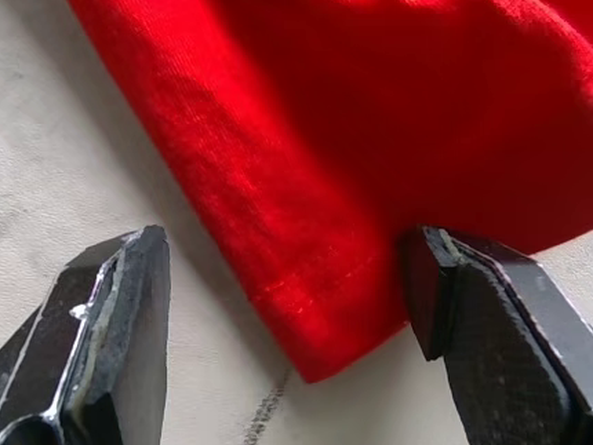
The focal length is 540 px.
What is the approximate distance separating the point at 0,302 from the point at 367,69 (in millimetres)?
81

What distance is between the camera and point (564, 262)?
4.57 inches

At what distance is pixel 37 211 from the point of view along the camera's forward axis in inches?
3.92

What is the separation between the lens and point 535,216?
0.321 feet

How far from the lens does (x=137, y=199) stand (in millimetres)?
102

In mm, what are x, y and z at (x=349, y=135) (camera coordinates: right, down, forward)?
(10, -16, 99)

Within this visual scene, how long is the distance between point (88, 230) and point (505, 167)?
0.252 ft

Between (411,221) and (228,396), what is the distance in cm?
4.9

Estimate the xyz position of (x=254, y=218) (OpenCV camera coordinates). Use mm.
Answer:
(-8, -1, 96)

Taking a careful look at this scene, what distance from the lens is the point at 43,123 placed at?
99 mm

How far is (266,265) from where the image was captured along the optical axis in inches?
3.79

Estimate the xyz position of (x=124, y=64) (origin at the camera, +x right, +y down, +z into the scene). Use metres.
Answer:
(-0.030, -0.028, 0.091)

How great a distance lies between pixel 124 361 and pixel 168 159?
0.132ft

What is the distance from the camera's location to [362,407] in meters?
0.112

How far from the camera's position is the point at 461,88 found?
9.2cm

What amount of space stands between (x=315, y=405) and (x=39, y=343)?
0.063 meters

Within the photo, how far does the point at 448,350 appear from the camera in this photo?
0.090m

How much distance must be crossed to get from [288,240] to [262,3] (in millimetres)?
42
